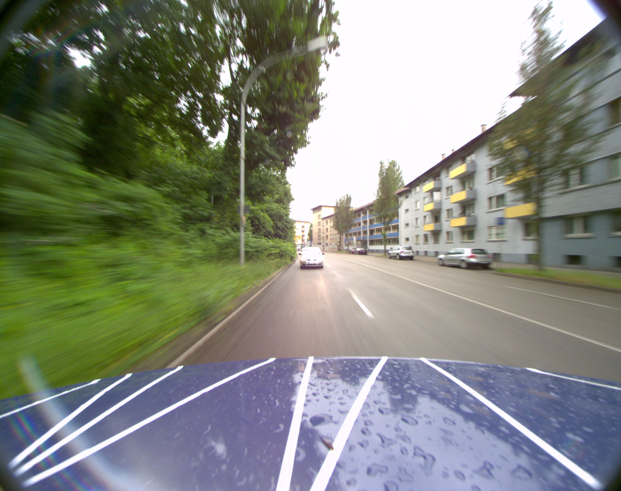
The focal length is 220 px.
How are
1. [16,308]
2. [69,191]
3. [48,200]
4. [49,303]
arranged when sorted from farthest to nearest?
[69,191]
[48,200]
[49,303]
[16,308]

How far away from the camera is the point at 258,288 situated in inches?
329

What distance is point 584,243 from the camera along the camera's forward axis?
40.4ft

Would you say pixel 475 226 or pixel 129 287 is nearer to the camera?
pixel 129 287

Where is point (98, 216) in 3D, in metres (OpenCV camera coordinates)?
(-6.06, -0.88, 6.20)

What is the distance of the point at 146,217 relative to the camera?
728cm

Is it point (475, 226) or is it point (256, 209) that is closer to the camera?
point (256, 209)

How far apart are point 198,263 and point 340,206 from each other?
187 feet

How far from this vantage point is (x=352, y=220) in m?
55.1

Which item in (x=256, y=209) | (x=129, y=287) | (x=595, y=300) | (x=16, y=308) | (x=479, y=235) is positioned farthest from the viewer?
(x=479, y=235)

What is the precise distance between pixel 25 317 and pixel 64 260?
4.11 feet

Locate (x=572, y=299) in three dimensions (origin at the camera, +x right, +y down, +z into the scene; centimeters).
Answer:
(875, 172, 732)

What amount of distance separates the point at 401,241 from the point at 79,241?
43176mm

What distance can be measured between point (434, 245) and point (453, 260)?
48.5ft

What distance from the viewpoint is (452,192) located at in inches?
1029

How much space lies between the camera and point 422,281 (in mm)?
10718

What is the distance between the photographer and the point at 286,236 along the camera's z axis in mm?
24736

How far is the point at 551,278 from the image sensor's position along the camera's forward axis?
9.68 meters

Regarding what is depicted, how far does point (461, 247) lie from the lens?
79.5ft

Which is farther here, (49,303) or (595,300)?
(595,300)

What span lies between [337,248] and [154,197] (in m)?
68.4

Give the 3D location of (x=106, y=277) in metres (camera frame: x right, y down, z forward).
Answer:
(-4.97, 0.73, 5.28)

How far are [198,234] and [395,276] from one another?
35.8 ft
